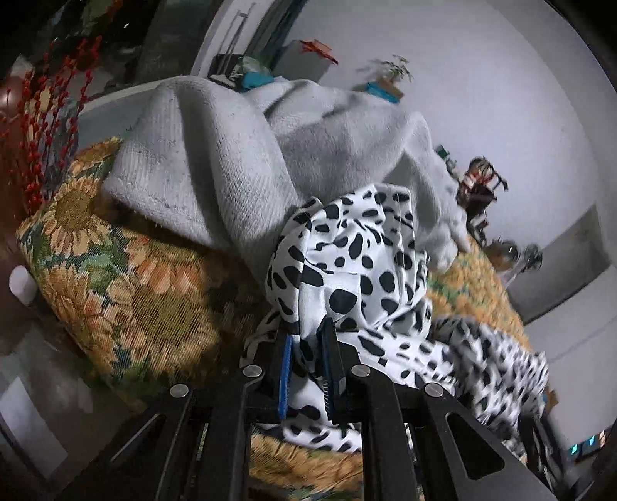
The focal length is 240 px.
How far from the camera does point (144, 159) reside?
125 mm

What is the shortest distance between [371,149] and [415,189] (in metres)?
0.050

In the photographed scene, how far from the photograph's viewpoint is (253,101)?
0.525ft

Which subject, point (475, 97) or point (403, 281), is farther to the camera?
point (475, 97)

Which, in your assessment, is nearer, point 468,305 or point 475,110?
point 468,305

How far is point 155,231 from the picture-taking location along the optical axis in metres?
0.160

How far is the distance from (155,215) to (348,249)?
0.129 m

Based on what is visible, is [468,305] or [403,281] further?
[468,305]

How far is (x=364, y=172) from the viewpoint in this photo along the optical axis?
0.530ft

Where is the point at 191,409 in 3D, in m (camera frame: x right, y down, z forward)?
(-0.035, 0.045, 0.058)

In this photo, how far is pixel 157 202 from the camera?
0.436 feet

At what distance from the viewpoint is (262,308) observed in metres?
0.177

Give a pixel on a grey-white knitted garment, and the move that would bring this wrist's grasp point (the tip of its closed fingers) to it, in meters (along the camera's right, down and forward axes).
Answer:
(247, 154), offset (-0.036, -0.104, 0.004)

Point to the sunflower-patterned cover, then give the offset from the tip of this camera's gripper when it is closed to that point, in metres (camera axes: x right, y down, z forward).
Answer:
[116,278], offset (-0.131, -0.026, -0.005)

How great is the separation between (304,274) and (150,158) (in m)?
0.133

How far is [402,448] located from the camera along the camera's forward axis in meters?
0.042

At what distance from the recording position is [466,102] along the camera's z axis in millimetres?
1480

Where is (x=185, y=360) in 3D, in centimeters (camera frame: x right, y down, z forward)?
(-7.7, 6.2, 12.9)

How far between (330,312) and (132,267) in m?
0.139
